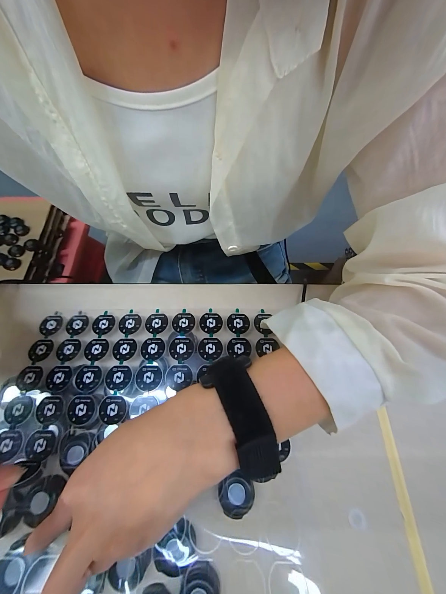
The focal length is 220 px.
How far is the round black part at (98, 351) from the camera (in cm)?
22.4
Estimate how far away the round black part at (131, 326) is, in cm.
23.7
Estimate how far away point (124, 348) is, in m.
0.221
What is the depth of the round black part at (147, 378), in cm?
20.9
